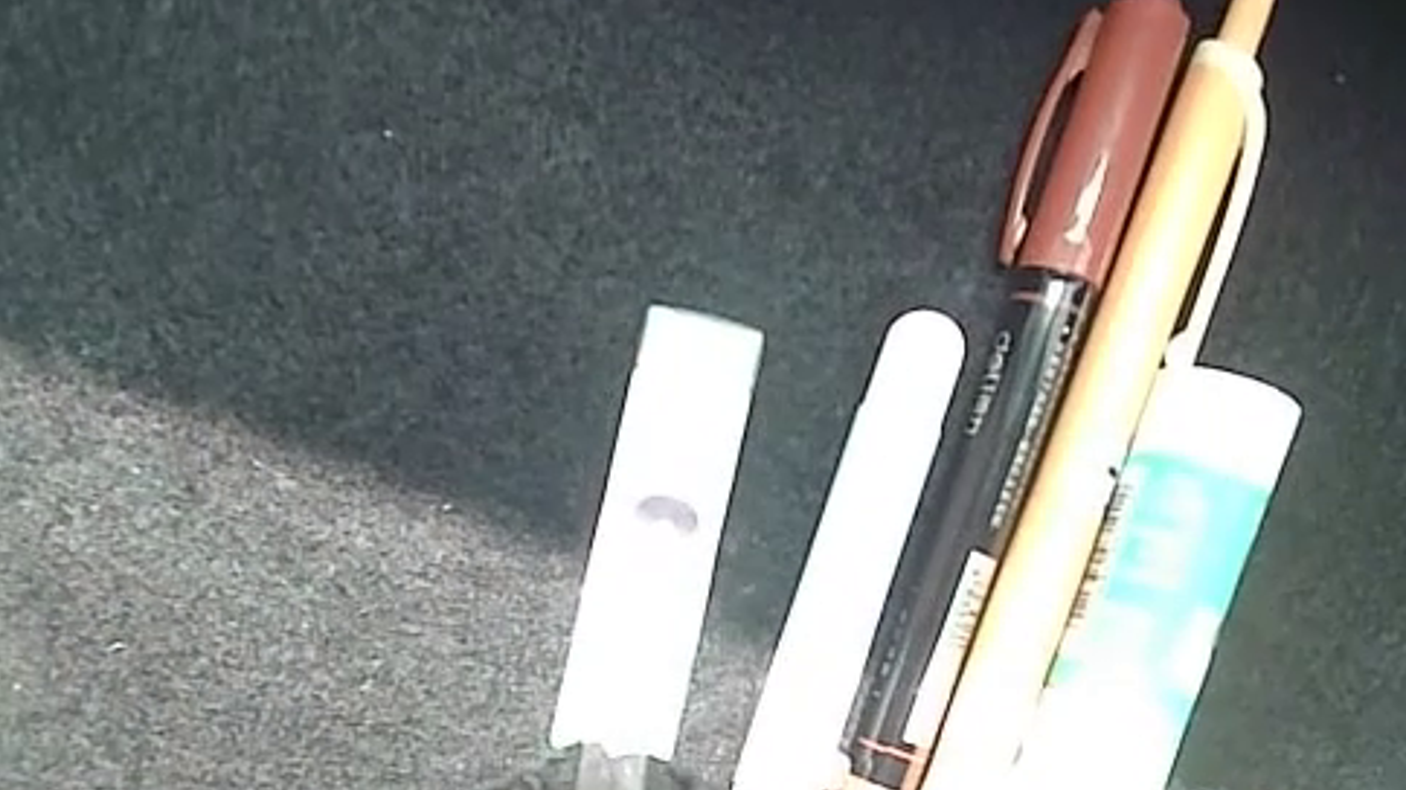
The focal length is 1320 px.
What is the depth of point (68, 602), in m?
0.196
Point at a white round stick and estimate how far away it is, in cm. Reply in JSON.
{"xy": [864, 521], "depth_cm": 19.1}
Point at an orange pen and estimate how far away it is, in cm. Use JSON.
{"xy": [1137, 393], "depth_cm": 18.7}
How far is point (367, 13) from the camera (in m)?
0.194
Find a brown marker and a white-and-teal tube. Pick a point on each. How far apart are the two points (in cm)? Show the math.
Brown marker: at (1044, 335), depth ≈ 18.8 cm
White-and-teal tube: at (1154, 686), depth ≈ 18.5 cm
Offset in the image plane ≈ 5.2 cm
Depth offset = 18.8 - 18.5 = 0.3 cm
Distance = sqrt(offset in the image plane^2 + depth offset^2) = sqrt(5.2^2 + 0.3^2) = 5.2 cm
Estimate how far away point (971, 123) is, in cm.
19.6
